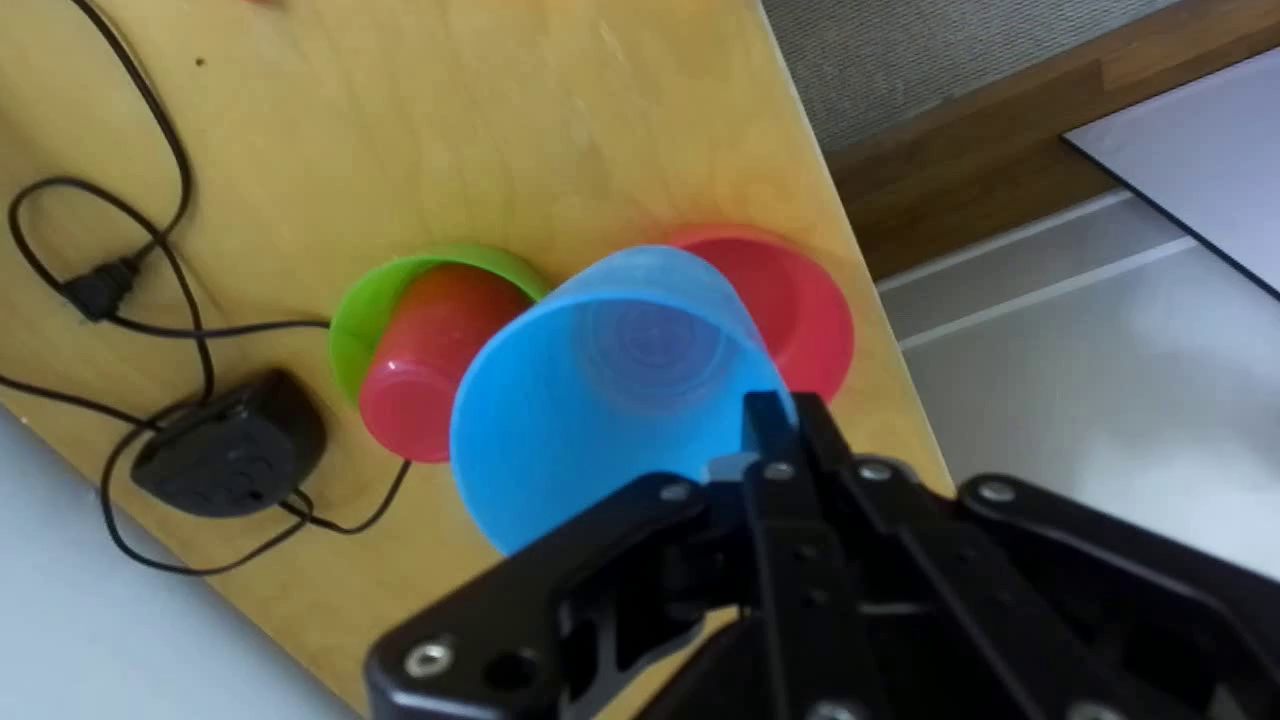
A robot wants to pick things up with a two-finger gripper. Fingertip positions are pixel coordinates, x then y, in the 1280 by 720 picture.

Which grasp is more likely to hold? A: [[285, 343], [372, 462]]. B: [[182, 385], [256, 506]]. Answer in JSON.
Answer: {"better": "B", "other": "misses"}

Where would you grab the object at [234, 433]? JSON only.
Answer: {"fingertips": [[172, 399], [312, 484]]}

